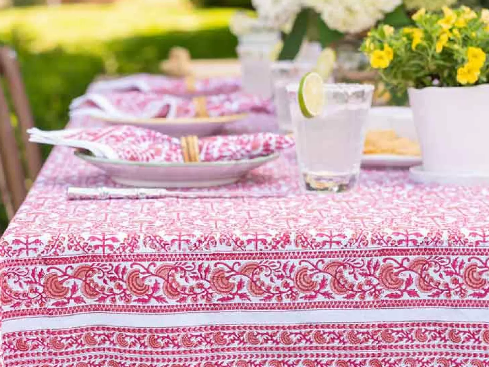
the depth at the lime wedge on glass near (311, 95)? 1.95 metres
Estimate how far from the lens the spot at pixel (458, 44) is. 1.98 metres
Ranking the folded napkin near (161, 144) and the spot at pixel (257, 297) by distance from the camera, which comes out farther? The folded napkin near (161, 144)
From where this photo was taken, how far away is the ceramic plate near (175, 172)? 1.99 metres
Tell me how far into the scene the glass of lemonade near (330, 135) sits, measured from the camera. 1.97 metres
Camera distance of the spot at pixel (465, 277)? 1.72 metres
